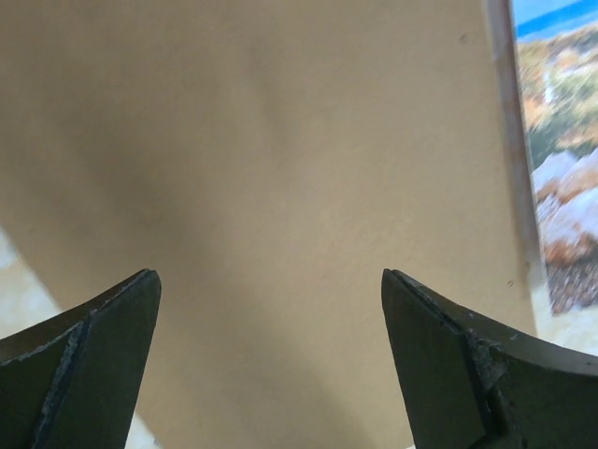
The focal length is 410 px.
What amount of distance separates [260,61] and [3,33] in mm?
131

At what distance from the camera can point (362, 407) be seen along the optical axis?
0.33 m

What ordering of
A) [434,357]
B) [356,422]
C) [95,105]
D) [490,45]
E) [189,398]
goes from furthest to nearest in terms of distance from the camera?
[356,422], [189,398], [490,45], [95,105], [434,357]

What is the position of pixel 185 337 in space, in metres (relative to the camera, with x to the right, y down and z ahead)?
(-0.078, 0.077, 0.271)

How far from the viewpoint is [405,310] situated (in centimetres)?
12.5

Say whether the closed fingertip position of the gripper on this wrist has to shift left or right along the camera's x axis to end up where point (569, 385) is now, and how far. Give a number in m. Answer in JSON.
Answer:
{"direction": "right", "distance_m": 0.049}

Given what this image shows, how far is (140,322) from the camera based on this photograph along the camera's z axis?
0.12 meters

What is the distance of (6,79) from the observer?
19.8 cm

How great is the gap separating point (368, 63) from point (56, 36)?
168mm

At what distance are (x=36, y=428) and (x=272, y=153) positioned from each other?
192mm

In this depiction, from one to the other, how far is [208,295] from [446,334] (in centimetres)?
19.3

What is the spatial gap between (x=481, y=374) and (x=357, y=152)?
18.4cm

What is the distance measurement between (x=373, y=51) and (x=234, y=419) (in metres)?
0.27

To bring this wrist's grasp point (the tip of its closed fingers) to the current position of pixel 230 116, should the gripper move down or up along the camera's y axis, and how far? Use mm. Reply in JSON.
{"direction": "up", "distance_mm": 81}

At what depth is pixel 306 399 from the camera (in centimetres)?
31.1

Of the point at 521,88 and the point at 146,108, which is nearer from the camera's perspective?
the point at 146,108

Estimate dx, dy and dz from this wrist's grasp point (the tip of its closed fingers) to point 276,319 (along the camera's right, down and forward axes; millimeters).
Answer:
(-5, 46, 131)

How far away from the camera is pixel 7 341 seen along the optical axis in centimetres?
7.5

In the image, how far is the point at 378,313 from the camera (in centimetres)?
29.6

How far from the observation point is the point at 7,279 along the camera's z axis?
0.23m

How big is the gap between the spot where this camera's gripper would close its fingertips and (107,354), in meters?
0.06

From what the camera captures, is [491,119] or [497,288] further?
[497,288]

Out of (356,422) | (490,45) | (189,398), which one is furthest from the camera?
(356,422)

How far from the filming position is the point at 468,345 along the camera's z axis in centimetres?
8.6

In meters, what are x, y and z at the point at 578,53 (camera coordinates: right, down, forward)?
(0.170, -0.104, 0.257)

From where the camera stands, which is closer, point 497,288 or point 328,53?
point 328,53

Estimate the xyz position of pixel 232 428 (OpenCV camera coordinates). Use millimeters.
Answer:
(-52, 158, 307)
